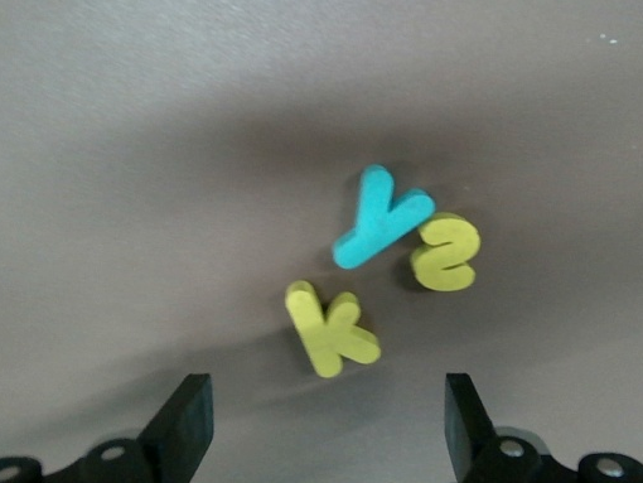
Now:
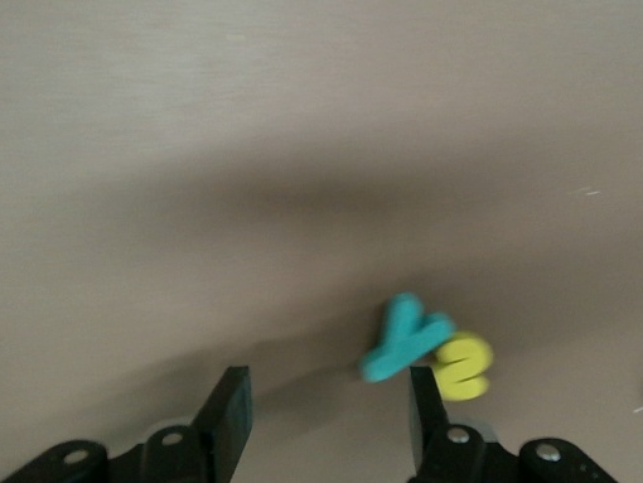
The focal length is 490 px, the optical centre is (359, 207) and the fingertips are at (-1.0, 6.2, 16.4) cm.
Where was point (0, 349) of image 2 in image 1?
out of view
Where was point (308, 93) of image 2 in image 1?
out of view
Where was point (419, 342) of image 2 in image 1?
[396, 220]
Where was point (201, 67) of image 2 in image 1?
out of view
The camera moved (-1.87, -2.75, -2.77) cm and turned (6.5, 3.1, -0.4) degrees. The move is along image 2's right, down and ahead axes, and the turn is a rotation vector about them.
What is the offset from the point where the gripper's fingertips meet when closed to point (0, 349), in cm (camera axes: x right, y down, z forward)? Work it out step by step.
Match in image 1: out of view, so can't triangulate
Estimated depth ≈ 16.0 cm
Right of the camera ≈ -11.9 cm
Down from the camera ≈ 4.7 cm
Offset = (right, down, depth) − fingertips = (-11.9, 4.7, 16.0) − (-1.0, 6.2, 16.4) = (-10.9, -1.5, -0.4) cm
Is that point where the fingertips would close? no
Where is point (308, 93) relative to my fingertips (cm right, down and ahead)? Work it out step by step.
Match in image 1: out of view, so can't triangulate
Estimated depth ≈ 16.3 cm
Right of the camera = (x − centre x) × depth / focal length = (308 − 359) × 16.3 / 490 = -1.7 cm
Down from the camera = (y − centre y) × depth / focal length = (93 − 207) × 16.3 / 490 = -3.8 cm
Offset = (right, down, depth) − fingertips = (-1.7, -3.8, 16.3) − (-1.0, 6.2, 16.4) = (-0.7, -10.0, -0.1) cm
Is that point where the fingertips would close? no
